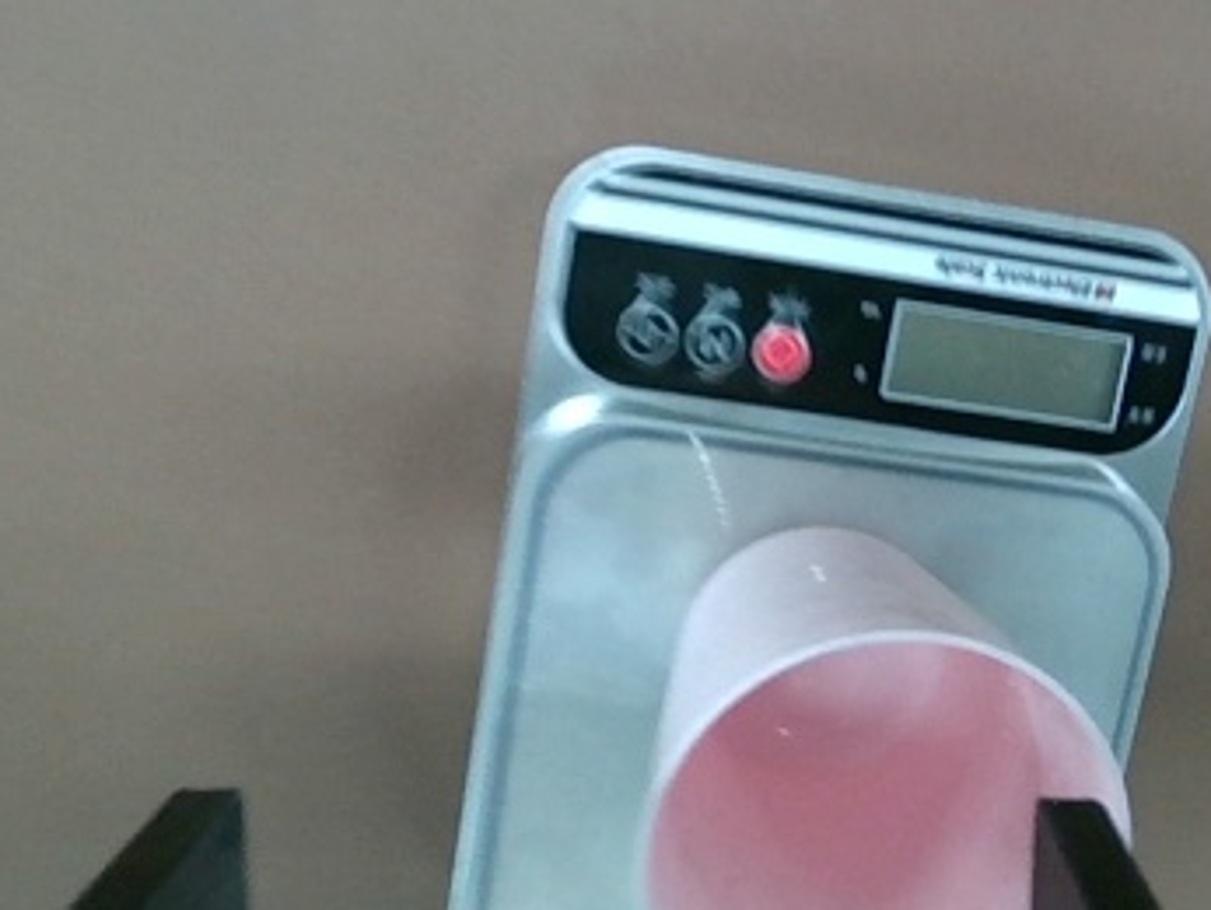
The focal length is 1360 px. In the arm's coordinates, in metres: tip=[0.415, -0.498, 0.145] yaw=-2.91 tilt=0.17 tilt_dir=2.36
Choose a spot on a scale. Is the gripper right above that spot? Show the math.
Scale: pixel (775, 351)
Where the gripper would land: (625, 479)
Offset right in the image ≈ 0.033 m
Offset up in the image ≈ 0.024 m
Image right, in the arm's axes = (cos(yaw), sin(yaw)) = (cos(-2.91), sin(-2.91)) = (-0.973, -0.230)
Image up, in the arm's axes = (-sin(yaw), cos(yaw)) = (0.230, -0.973)
Move = offset right × image right + offset up × image up = 0.033 × (-0.973, -0.230) + 0.024 × (0.230, -0.973) = (-0.027, -0.031) m
Target = tip + move = (0.415, -0.498) + (-0.027, -0.031) = (0.388, -0.529) m
Length of the move = √((-0.027)² + (-0.031)²) = 0.041 m
Lined up (within 0.02 m)? 0.041 ≥ 0.02, so no
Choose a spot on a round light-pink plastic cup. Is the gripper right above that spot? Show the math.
Round light-pink plastic cup: pixel (862, 747)
Where the gripper would land: (625, 479)
Offset right in the image ≈ 0.050 m
Offset up in the image ≈ -0.060 m
Image right, in the arm's axes = (cos(yaw), sin(yaw)) = (cos(-2.91), sin(-2.91)) = (-0.973, -0.230)
Image up, in the arm's axes = (-sin(yaw), cos(yaw)) = (0.230, -0.973)
Move = offset right × image right + offset up × image up = 0.050 × (-0.973, -0.230) + (-0.060) × (0.230, -0.973) = (-0.062, 0.047) m
Target = tip + move = (0.415, -0.498) + (-0.062, 0.047) = (0.353, -0.451) m
Length of the move = √((-0.062)² + 0.047²) = 0.078 m
Lined up (within 0.02 m)? 0.078 ≥ 0.02, so no
